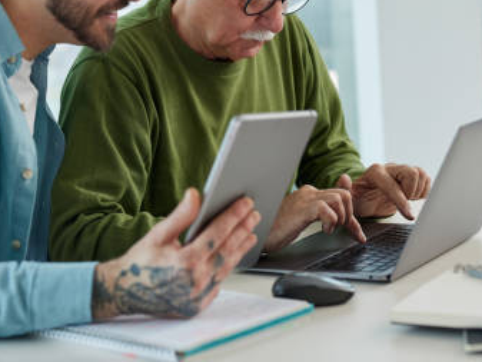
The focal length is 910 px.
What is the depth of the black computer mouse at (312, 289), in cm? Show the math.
Edge pixels: (275, 281), (351, 298)
Real size ≈ 10.3 cm
Size in pixels = √((351 - 275)² + (298 - 281)²) = 78 px
Depth = focal length · real size / size in pixels = 910 · 10.3 / 78 = 120.2 cm
